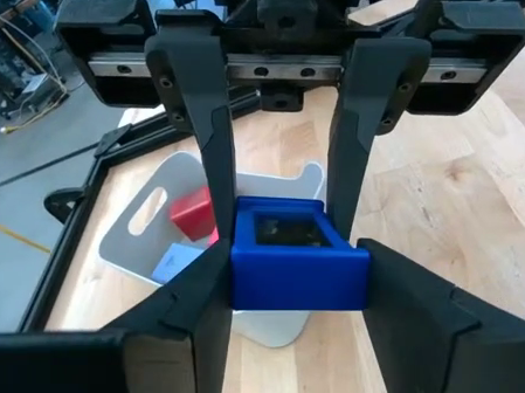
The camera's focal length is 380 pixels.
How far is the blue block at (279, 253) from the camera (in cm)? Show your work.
True span ≈ 3.4 cm
Edge pixels: (232, 253), (367, 253)
Span in the image = 367 - 232 = 135 px
Depth = focal length × true span / span in the image = 380 × 3.4 / 135 = 9.6 cm
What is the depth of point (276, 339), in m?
0.291
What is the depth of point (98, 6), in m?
0.145
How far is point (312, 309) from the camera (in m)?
0.096
